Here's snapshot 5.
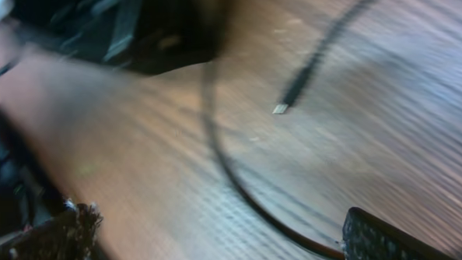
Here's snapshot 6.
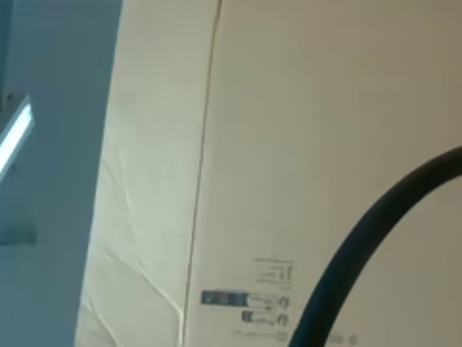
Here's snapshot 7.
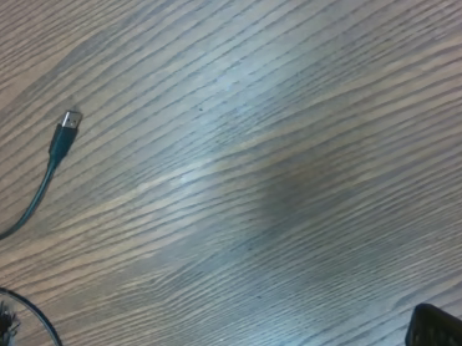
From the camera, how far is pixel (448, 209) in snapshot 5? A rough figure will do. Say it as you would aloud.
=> One hundred thirty-four millimetres
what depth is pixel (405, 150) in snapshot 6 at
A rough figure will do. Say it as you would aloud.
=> Nine hundred three millimetres
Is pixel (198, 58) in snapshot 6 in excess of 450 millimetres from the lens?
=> Yep
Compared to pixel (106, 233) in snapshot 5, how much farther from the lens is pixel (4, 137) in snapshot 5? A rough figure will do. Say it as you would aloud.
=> Forty-nine millimetres
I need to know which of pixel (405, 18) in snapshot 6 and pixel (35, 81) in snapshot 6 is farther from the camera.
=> Pixel (35, 81) in snapshot 6
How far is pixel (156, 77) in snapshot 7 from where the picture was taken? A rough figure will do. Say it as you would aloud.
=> Three hundred seven millimetres
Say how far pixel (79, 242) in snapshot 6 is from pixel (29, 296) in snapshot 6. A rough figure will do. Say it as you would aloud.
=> Four hundred six millimetres
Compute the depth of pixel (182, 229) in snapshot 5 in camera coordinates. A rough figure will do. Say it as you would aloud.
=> Two hundred seventeen millimetres
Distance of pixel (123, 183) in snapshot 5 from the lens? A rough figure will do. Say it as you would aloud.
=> Two hundred forty-six millimetres
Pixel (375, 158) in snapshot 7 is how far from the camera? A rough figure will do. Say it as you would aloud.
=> Three hundred four millimetres
